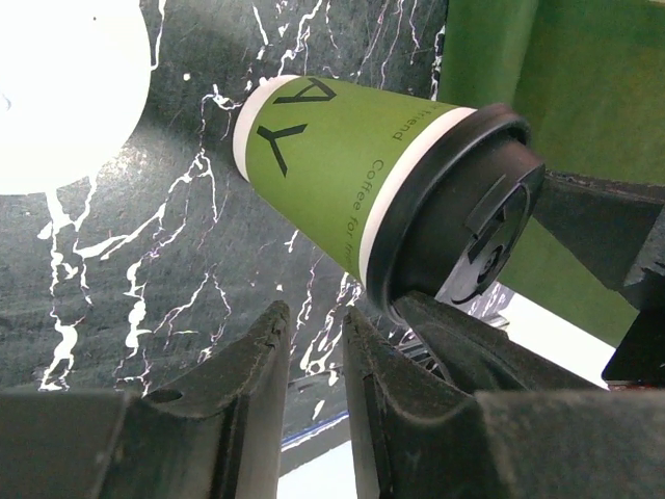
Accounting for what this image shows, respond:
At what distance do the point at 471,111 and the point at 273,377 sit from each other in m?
0.105

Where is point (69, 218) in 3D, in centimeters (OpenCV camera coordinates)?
(-10.6, -1.2, 17.7)

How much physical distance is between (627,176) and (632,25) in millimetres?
76

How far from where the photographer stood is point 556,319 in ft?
2.554

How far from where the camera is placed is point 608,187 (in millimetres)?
163

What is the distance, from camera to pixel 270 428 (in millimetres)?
105

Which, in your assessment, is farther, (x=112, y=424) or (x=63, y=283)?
(x=63, y=283)

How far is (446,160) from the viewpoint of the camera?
5.41 inches

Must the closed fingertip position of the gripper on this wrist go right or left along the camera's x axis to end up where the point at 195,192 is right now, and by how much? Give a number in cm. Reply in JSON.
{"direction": "left", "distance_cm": 5.9}

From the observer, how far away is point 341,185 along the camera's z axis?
15.6cm

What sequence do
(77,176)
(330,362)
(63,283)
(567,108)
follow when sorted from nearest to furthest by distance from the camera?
(77,176) < (63,283) < (567,108) < (330,362)

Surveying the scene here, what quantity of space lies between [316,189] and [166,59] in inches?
3.12

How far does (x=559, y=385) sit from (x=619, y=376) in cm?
8.0

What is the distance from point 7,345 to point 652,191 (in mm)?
255

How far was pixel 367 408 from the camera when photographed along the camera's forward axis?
79 mm

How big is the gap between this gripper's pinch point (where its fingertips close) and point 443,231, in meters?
0.048

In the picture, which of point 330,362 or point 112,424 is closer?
point 112,424

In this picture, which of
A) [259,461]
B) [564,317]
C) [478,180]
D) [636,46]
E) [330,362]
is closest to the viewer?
[259,461]

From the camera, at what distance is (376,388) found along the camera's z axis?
0.078 metres

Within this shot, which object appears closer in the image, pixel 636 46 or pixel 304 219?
pixel 304 219

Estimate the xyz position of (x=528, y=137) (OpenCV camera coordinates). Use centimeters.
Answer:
(7.3, -4.2, 16.9)

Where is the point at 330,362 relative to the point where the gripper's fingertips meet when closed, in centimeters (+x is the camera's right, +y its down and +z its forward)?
(0.5, 8.3, 25.6)

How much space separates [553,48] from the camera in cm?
24.6

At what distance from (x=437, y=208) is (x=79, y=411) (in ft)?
0.402

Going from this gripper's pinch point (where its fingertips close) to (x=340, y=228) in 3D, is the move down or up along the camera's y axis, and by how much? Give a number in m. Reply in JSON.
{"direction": "up", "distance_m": 0.027}

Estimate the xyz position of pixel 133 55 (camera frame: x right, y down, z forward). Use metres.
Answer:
(-0.071, -0.069, 0.158)

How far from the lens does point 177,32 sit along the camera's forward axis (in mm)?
172
